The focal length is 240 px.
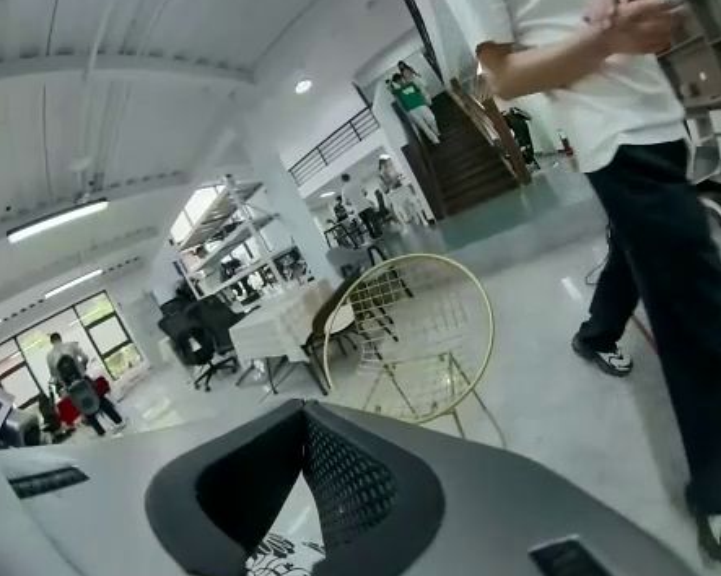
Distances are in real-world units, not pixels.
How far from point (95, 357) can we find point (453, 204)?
25.228 feet

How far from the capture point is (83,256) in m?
2.525

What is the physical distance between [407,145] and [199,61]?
2926 mm

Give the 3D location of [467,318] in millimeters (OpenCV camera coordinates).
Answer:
(721, 202, 1642)

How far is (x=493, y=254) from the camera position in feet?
6.640

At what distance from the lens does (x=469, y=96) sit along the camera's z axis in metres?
3.754

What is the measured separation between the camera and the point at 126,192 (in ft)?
6.717

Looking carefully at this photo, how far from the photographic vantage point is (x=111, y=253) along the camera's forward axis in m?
2.953

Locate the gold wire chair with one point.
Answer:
[419, 322]

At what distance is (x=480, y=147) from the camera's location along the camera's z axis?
3.938 meters

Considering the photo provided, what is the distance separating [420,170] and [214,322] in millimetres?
3452

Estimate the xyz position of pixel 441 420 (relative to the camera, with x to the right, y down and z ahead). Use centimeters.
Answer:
(36.4, 56.5, 100.4)

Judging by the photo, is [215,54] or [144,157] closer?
[215,54]

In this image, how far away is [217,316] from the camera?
1933mm

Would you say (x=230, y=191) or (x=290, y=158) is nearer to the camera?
(x=230, y=191)

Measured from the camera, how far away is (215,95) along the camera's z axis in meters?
1.823

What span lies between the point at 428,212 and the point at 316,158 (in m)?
5.354

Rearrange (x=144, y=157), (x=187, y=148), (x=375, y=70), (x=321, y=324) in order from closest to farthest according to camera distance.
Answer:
(x=321, y=324) < (x=144, y=157) < (x=187, y=148) < (x=375, y=70)
